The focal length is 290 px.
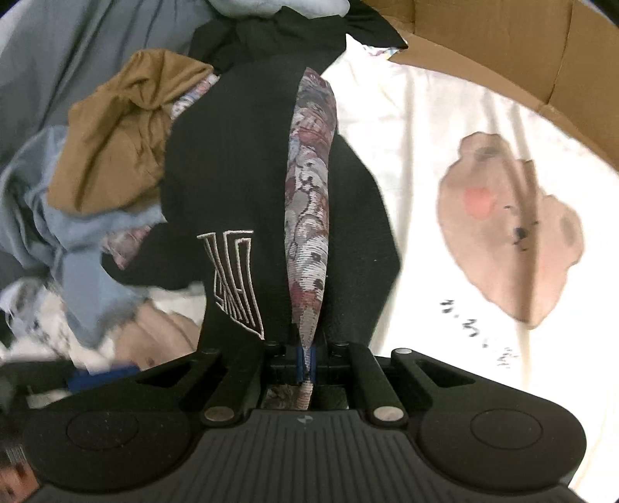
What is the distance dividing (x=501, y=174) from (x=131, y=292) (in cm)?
47.9

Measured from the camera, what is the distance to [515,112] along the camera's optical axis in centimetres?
28.3

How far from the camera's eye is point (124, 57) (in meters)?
0.324

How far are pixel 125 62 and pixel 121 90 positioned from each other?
15.0cm

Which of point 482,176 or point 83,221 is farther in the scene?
point 83,221

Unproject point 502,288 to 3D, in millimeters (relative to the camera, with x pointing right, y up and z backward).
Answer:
(193, -26, -236)

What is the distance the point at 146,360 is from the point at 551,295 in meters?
0.482

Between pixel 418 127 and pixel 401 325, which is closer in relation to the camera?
pixel 401 325

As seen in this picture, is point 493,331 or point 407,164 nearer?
point 493,331

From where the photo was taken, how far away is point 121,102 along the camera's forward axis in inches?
10.81

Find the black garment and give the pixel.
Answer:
(240, 185)

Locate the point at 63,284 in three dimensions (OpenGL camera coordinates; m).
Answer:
(-0.394, -0.036, -0.337)

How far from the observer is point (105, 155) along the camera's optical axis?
293 millimetres

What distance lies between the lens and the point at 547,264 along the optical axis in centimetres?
22.5

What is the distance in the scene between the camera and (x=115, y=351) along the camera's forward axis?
332mm

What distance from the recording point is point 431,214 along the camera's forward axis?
279 millimetres

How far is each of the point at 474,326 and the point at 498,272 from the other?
2.39 inches

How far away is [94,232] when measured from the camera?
1.083ft
